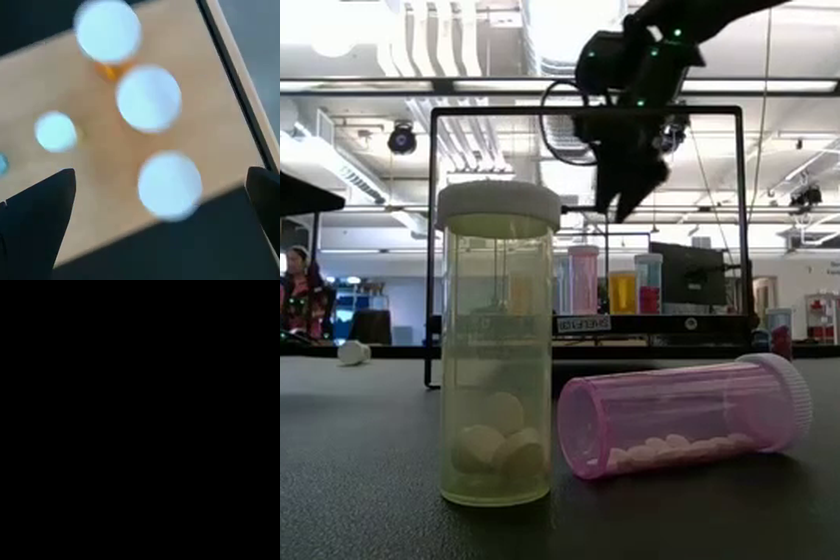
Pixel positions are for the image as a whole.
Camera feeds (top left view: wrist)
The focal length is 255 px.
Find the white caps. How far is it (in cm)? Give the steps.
Pixel: (148, 96)
Opposite edges: (148, 65), (148, 132)
Span in the image = 132 - 65 = 67 px
True span ≈ 4.6 cm
Depth = focal length · true span / span in the image = 255 · 4.6 / 67 = 17.5 cm
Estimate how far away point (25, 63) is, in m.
0.244
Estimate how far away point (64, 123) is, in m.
0.177
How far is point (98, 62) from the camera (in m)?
0.181
